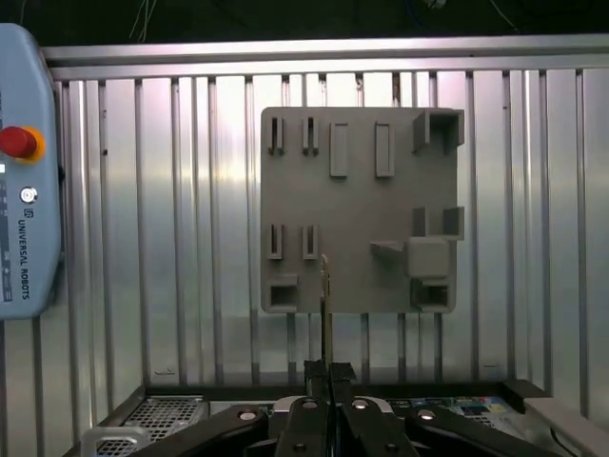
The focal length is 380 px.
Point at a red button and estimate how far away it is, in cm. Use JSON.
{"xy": [17, 143], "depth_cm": 35.2}
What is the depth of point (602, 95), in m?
0.405
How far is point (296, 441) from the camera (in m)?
0.093
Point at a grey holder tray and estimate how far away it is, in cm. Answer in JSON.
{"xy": [358, 186], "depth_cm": 39.7}
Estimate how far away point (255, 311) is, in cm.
40.7
